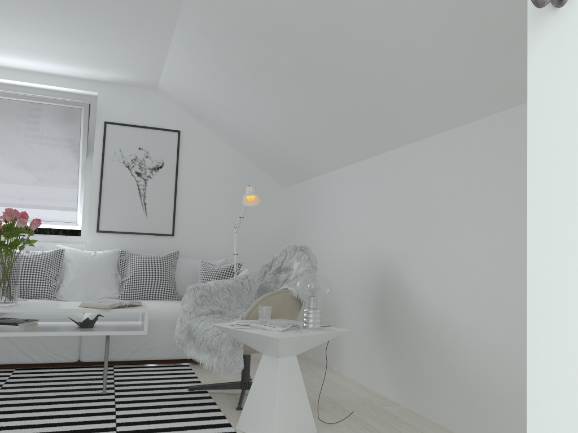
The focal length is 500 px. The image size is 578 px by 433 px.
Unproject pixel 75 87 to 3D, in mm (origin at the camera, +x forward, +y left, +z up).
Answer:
(4758, 2026, 1231)

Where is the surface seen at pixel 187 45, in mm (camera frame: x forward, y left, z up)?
(3738, 761, 1279)

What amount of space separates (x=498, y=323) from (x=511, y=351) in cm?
14

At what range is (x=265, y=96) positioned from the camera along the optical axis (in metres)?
3.74

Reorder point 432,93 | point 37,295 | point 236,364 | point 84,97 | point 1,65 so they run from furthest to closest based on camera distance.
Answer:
1. point 84,97
2. point 1,65
3. point 37,295
4. point 236,364
5. point 432,93

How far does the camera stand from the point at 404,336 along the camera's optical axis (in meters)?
3.08

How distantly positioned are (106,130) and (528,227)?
485 cm

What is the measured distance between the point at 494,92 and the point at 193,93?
289 cm

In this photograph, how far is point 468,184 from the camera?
8.62 feet

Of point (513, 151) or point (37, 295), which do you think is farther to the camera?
point (37, 295)

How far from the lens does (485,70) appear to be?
7.41 feet

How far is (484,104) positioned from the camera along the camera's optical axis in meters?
2.46

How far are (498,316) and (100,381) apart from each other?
2.51 metres

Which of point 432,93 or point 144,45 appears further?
point 144,45

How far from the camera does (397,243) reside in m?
3.24

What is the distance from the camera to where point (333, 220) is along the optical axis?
4.17 m

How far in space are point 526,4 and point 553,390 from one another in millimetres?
1819

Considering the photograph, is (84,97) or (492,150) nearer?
(492,150)

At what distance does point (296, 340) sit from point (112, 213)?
306cm

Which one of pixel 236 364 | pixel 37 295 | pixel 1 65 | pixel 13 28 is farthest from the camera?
pixel 1 65

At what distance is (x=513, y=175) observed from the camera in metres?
2.33

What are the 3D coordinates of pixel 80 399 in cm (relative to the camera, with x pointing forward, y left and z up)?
(291, 121, -107)

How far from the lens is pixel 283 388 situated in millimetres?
2432
